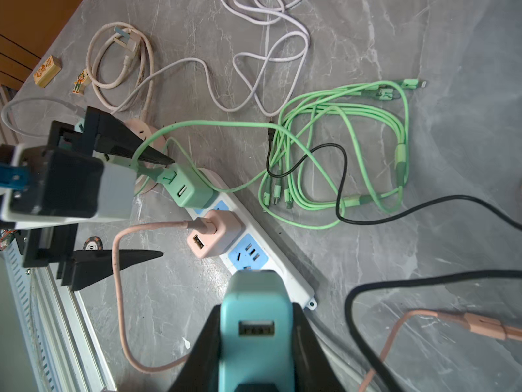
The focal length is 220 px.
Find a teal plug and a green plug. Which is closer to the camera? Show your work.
Teal plug: pixel (253, 326), depth ≈ 7.8 cm
Green plug: pixel (188, 189), depth ≈ 21.0 cm
Comparison: 7.8 < 21.0
Closer to the camera: teal plug
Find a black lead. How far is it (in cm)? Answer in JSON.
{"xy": [445, 198], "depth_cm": 20.5}
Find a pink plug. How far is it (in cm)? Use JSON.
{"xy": [212, 234], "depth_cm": 19.5}
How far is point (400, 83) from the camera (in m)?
0.229
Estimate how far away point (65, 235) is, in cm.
18.6
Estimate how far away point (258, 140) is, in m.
0.278
